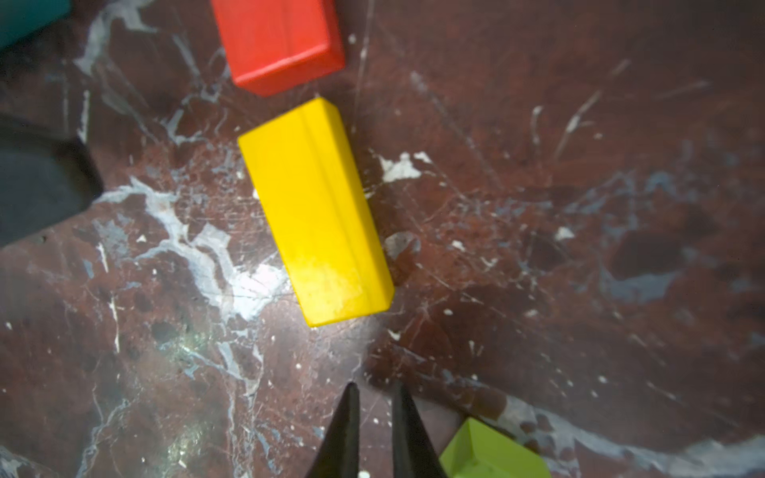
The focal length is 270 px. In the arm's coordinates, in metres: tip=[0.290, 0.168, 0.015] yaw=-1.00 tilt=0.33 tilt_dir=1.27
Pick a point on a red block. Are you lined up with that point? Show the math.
Red block: pixel (280, 37)
Spot straight below the gripper: (380, 377)
Offset right in the image ≈ -0.023 m
Offset up in the image ≈ 0.103 m
Image right, in the arm's axes = (cos(yaw), sin(yaw)) = (cos(-1.00), sin(-1.00)) = (0.540, -0.841)
Image up, in the arm's axes = (-sin(yaw), cos(yaw)) = (0.841, 0.540)
Move = offset right × image right + offset up × image up = -0.023 × (0.540, -0.841) + 0.103 × (0.841, 0.540) = (0.074, 0.075) m
New position = tip + move = (0.290, 0.168) + (0.074, 0.075) = (0.364, 0.243) m
Distance to move = √(0.074² + 0.075²) = 0.105 m
Lined up (within 0.02 m)? 0.105 ≥ 0.02, so no
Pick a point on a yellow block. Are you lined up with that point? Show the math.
Yellow block: pixel (296, 151)
Spot straight below the gripper: (380, 377)
Offset right in the image ≈ -0.021 m
Offset up in the image ≈ 0.076 m
Image right, in the arm's axes = (cos(yaw), sin(yaw)) = (cos(-1.00), sin(-1.00)) = (0.540, -0.841)
Image up, in the arm's axes = (-sin(yaw), cos(yaw)) = (0.841, 0.540)
Move = offset right × image right + offset up × image up = -0.021 × (0.540, -0.841) + 0.076 × (0.841, 0.540) = (0.053, 0.059) m
New position = tip + move = (0.290, 0.168) + (0.053, 0.059) = (0.343, 0.227) m
Distance to move = √(0.053² + 0.059²) = 0.079 m
Lined up (within 0.02 m)? 0.079 ≥ 0.02, so no
